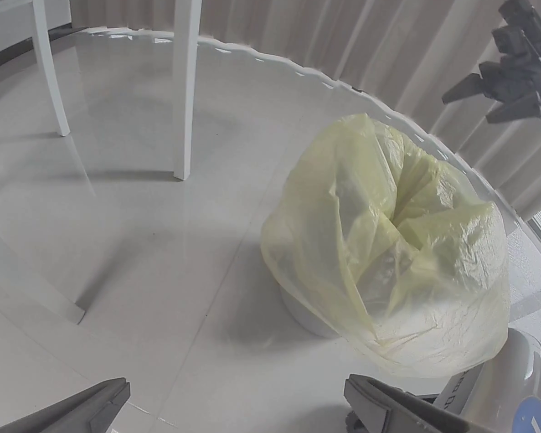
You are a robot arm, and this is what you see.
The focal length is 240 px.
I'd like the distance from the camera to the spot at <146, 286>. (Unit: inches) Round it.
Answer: Around 13 in
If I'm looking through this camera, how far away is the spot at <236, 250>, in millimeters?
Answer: Around 415 mm
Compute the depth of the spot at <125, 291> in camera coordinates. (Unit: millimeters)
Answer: Around 305 mm
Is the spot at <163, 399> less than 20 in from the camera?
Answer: Yes
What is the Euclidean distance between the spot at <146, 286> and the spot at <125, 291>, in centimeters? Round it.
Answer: Around 3 cm
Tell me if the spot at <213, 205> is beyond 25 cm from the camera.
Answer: Yes
